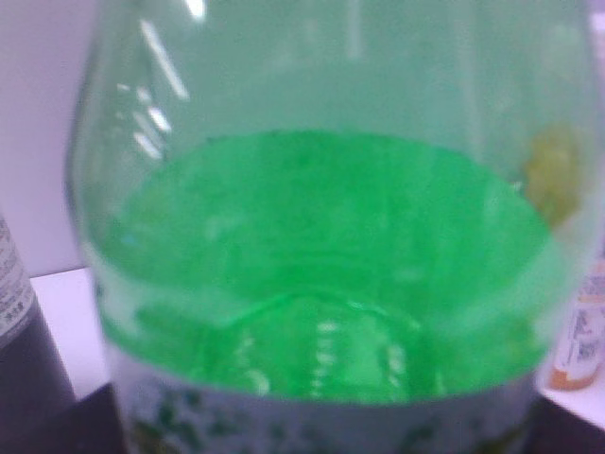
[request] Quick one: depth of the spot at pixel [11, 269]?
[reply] 211 mm
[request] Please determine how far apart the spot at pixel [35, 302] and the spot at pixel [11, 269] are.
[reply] 24 mm
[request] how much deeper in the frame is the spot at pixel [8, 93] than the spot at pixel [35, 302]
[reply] 82 mm
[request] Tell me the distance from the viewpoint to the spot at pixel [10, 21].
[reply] 284 mm
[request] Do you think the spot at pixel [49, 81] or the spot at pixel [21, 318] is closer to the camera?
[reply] The spot at pixel [21, 318]
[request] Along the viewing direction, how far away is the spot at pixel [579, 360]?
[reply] 224 mm
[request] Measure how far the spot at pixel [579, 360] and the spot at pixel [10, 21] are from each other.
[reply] 368 mm
